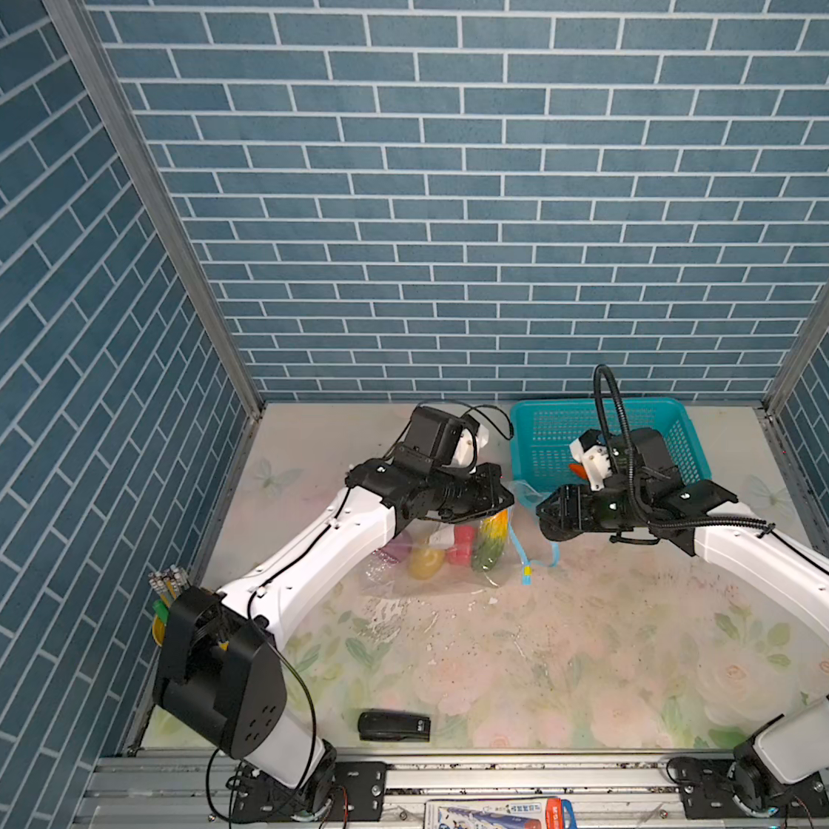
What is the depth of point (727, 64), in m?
0.76
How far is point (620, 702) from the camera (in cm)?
83.8
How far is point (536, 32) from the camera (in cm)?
73.3
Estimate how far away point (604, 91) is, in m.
0.79
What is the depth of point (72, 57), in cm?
72.8
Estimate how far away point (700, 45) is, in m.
0.74
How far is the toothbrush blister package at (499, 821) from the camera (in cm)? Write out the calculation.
Actual span ~ 21.0 cm
Endpoints: (421, 821), (577, 821)
Span in pixels = 577 - 421 = 156 px
Focal length ~ 540 px
Depth = focal length * actual span / span in pixels = 540 * 21.0 / 156 = 72.7 cm
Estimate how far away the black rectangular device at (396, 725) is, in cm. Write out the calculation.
Actual span ~ 10.4 cm
Endpoints: (359, 725), (432, 725)
Span in pixels = 432 - 359 = 73 px
Depth = focal length * actual span / span in pixels = 540 * 10.4 / 73 = 76.9 cm
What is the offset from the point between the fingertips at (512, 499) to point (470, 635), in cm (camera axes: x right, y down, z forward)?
-6.7, 22.9, 7.9
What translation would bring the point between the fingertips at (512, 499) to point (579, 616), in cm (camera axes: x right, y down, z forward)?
11.8, 20.6, 10.8
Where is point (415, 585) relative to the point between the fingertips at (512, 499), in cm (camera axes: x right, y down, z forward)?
-16.4, 16.0, 12.8
